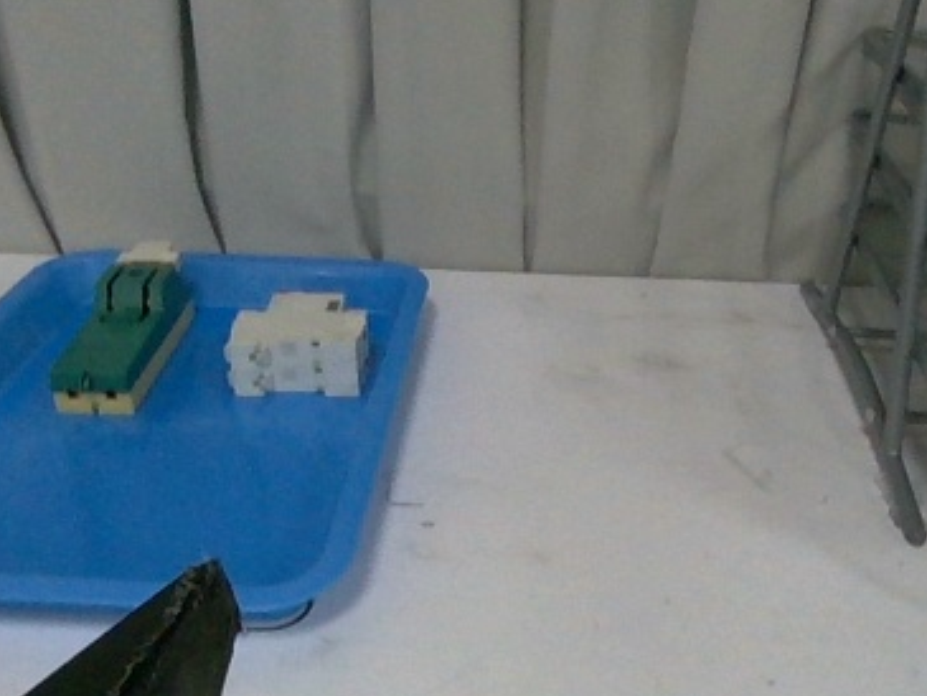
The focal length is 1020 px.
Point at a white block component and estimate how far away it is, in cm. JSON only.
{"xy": [303, 346], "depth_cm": 57.0}
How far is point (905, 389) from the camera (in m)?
0.52
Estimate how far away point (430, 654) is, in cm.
43.2
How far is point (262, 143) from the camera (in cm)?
67.3
